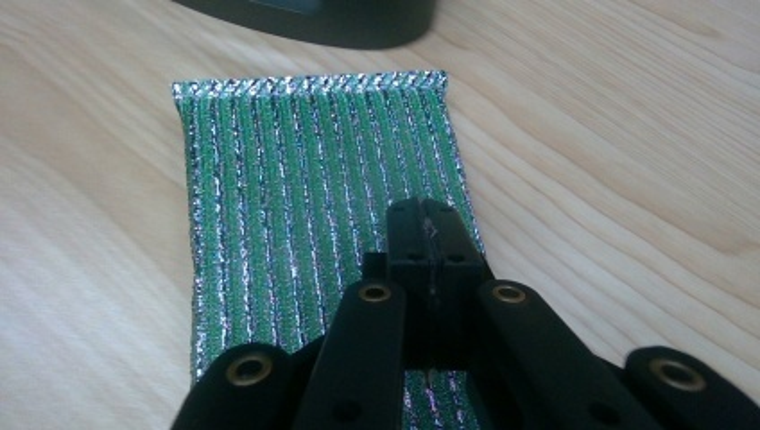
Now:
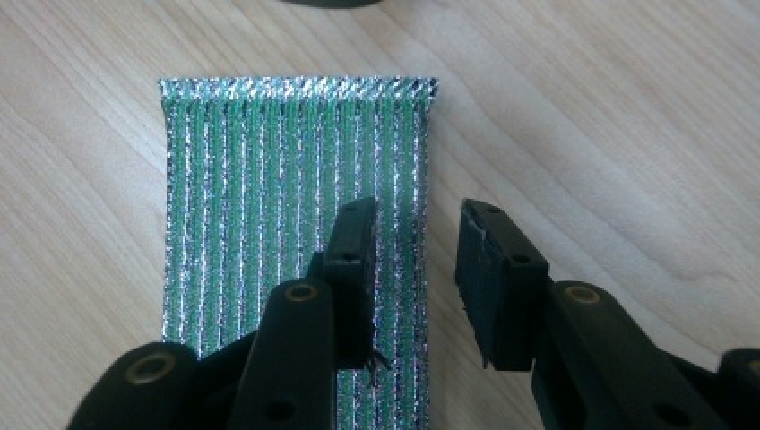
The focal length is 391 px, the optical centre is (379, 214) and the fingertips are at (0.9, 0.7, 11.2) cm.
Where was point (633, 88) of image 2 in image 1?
[627, 103]
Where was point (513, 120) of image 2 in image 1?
[546, 133]
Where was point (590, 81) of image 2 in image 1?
[594, 99]
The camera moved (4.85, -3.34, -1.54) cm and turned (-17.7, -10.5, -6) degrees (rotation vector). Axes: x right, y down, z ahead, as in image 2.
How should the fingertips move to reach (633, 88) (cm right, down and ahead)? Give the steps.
Same point in image 1: (627, 103)
Lens distortion: small
Without the rotation = (627, 103) rotated by (17.7, 10.5, 6) degrees = (818, -37)
Disparity in x = 818 - 633 = 185 px
Pixels from centre = 818 - 379 = 439 px
Depth = (focal length × move right - pixels from centre × move ahead) / disparity = (391 × 4.85 - 439 × (-1.54)) / 185 = (1896.35 - (-676.06)) / 185 = 2572.41 / 185 = 13.9 cm
Right of the camera = (x - centre x) × depth / focal length = (633 - 379) × 13.9 / 391 = 9.0 cm
Down from the camera = (y - centre y) × depth / focal length = (88 - 214) × 13.9 / 391 = -4.5 cm
From the fingertips = (right, down, depth) - fingertips = (9.0, -4.5, 13.9) - (0.9, 0.7, 11.2) = (8.1, -5.2, 2.7) cm
Would the fingertips close on that exact spot? no
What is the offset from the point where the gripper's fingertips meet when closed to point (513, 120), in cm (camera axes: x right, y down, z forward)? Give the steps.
Same point in image 1: (546, 133)
Lens distortion: small
Without the rotation = (546, 133) rotated by (17.7, 10.5, 6) degrees = (685, 3)
Disparity in x = 685 - 513 = 172 px
Pixels from centre = 685 - 379 = 306 px
Depth = (focal length × move right - pixels from centre × move ahead) / disparity = (391 × 4.85 - 306 × (-1.54)) / 172 = (1896.35 - (-471.24)) / 172 = 2367.59 / 172 = 13.8 cm
Right of the camera = (x - centre x) × depth / focal length = (513 - 379) × 13.8 / 391 = 4.7 cm
Down from the camera = (y - centre y) × depth / focal length = (120 - 214) × 13.8 / 391 = -3.3 cm
From the fingertips = (right, down, depth) - fingertips = (4.7, -3.3, 13.8) - (0.9, 0.7, 11.2) = (3.8, -4.0, 2.6) cm
Would the fingertips close on that exact spot? no
